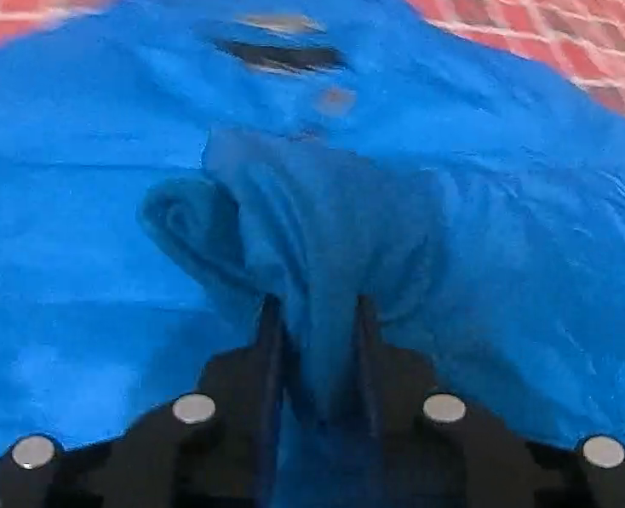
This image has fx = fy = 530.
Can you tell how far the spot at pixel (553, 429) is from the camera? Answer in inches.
6.9 in, roughly.
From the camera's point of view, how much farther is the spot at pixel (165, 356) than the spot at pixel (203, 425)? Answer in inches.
4.0 in, approximately.
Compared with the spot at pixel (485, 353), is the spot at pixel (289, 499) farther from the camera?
nope
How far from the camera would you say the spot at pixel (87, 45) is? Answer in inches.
Roughly 9.1 in from the viewpoint.
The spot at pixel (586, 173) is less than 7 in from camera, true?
nope
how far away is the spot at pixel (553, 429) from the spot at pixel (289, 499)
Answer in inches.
Approximately 3.9 in.
